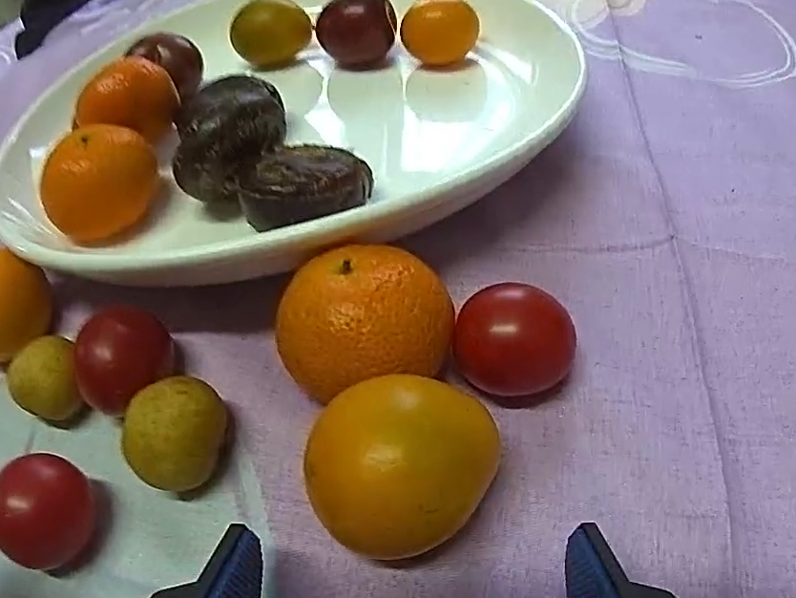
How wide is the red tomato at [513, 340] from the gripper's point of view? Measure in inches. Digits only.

1.2

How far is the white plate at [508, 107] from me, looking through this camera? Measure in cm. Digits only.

21.6

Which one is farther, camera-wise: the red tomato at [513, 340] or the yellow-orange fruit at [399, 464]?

red tomato

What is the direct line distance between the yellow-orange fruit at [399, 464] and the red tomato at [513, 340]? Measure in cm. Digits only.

4.5

